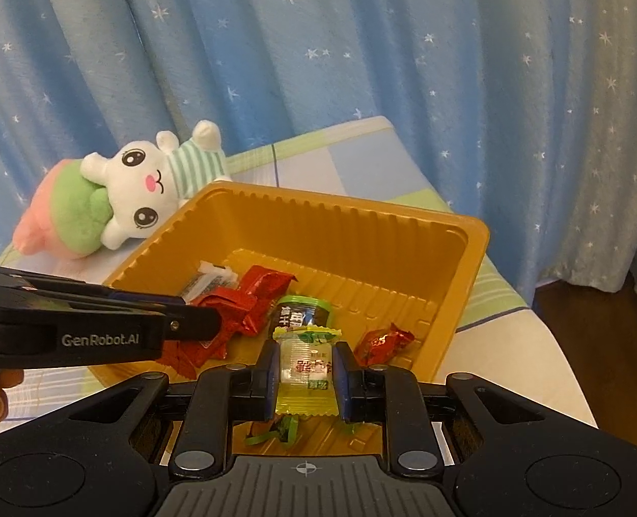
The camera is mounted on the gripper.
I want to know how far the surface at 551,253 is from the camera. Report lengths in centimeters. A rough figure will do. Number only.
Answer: 104
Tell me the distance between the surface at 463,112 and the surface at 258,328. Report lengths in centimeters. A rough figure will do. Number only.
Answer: 62
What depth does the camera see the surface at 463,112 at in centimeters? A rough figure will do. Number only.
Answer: 68
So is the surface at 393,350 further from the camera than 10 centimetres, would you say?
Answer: Yes.
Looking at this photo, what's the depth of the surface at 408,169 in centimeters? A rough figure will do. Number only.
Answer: 43
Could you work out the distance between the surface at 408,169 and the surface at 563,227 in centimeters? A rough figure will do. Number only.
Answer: 83
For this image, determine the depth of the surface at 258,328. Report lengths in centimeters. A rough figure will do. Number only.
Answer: 29
